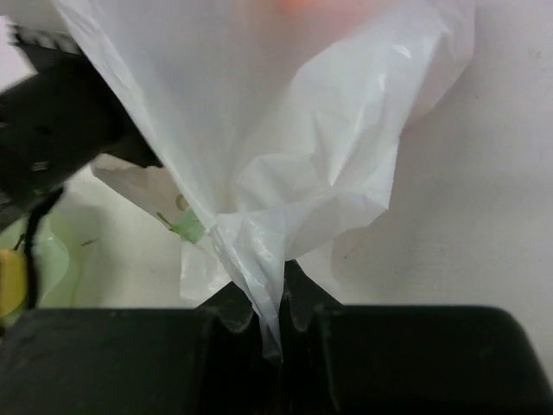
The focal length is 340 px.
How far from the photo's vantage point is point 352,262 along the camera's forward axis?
27.7 centimetres

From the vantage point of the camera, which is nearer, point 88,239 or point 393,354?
point 393,354

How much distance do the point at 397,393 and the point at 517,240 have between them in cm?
26.5

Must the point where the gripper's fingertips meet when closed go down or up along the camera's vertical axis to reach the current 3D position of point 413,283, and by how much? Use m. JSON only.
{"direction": "down", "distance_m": 0.037}

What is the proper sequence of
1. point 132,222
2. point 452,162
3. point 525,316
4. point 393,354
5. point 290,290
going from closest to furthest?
point 393,354 < point 290,290 < point 525,316 < point 452,162 < point 132,222

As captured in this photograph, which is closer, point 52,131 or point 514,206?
point 52,131

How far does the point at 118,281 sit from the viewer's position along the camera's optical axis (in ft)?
1.202

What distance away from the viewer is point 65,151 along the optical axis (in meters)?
0.182

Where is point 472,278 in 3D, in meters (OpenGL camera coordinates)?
(0.143, -0.052, -0.243)

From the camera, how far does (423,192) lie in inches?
10.63

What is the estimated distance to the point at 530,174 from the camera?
245 mm

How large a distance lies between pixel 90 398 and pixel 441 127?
0.303 m

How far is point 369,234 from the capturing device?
0.277 metres

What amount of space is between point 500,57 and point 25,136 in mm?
335

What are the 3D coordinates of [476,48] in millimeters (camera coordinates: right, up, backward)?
(171, 132, -282)

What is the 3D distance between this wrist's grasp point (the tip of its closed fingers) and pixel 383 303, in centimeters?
15.0

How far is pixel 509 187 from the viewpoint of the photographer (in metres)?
0.248

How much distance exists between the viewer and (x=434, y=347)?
31 millimetres

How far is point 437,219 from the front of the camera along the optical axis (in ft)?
0.857

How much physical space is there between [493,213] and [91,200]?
420 mm

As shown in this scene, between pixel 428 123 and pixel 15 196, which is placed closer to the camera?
pixel 15 196

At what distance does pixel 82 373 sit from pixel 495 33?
35.8 centimetres

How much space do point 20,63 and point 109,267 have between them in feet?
1.436

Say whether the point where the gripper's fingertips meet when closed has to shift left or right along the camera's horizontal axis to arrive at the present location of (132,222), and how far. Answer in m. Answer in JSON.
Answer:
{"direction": "left", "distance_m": 0.157}

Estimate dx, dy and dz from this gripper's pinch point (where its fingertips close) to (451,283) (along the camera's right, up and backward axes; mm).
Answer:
(130, -35, -98)

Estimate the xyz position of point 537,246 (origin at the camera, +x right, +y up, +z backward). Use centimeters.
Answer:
(18.3, -2.8, -23.2)

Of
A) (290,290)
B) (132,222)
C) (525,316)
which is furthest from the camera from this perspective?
(132,222)
